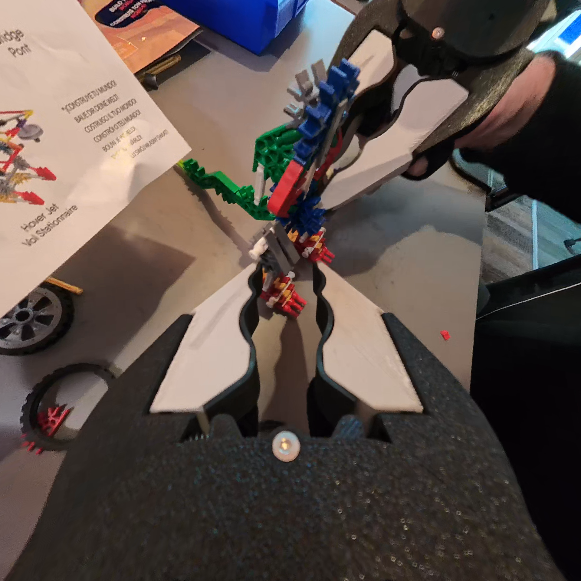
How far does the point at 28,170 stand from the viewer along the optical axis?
0.276 ft

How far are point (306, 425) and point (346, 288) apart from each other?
0.379 feet

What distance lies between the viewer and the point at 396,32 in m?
0.139

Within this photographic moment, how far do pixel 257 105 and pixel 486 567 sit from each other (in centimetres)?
34.4

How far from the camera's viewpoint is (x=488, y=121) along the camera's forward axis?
17.1cm

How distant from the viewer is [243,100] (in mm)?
265

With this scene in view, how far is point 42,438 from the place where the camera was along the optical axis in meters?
0.128

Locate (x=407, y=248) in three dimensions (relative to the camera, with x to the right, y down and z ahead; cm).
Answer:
(12.1, -4.3, 25.3)

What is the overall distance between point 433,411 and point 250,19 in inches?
15.50

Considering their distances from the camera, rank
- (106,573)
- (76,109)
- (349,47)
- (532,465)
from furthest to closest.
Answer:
(532,465)
(349,47)
(76,109)
(106,573)

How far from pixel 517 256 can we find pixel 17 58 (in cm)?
251.9

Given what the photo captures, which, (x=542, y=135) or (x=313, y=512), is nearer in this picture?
(x=313, y=512)

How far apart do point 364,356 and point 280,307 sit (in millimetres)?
115

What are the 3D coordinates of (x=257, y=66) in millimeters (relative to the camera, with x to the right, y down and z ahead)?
(-39, -267, 290)

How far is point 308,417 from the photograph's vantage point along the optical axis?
0.174 m

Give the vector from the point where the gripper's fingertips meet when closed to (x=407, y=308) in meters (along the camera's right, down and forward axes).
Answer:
(0.109, 0.032, 0.076)

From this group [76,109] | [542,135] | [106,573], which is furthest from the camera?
[542,135]

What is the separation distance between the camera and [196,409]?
6.2cm

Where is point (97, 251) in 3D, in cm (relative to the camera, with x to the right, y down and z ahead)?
(-13.9, -2.8, 17.6)

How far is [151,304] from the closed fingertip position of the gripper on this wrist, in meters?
0.104

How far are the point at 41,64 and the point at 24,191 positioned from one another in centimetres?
4.5

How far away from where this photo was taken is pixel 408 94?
0.135m

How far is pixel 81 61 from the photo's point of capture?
0.093m

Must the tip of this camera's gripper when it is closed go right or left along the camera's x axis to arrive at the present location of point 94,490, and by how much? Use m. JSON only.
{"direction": "left", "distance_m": 0.039}

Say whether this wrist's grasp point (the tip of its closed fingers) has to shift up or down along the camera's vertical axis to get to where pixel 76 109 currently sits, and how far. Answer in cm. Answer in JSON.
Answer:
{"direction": "up", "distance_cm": 5.3}

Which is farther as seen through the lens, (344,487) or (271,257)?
(271,257)

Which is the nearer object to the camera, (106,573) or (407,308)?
(106,573)
